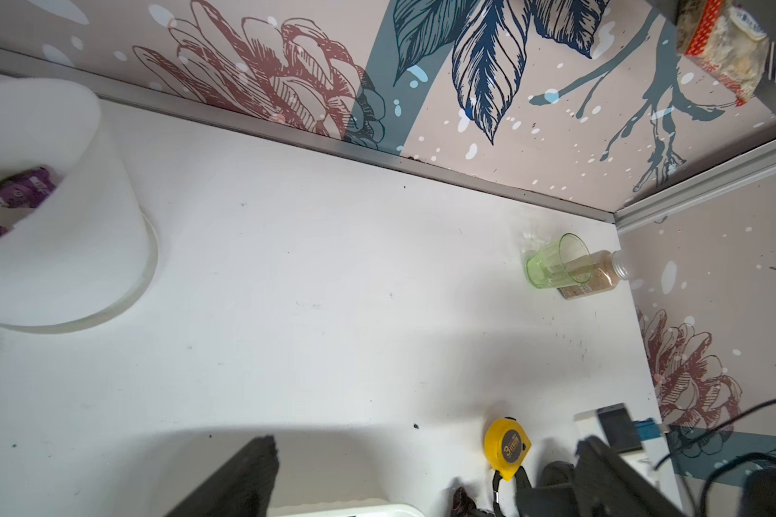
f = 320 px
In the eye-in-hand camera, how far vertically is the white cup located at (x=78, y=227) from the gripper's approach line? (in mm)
up: 32

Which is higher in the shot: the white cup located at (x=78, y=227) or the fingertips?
the white cup located at (x=78, y=227)

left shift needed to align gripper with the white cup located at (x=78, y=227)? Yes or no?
yes

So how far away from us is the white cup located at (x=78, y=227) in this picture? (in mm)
166

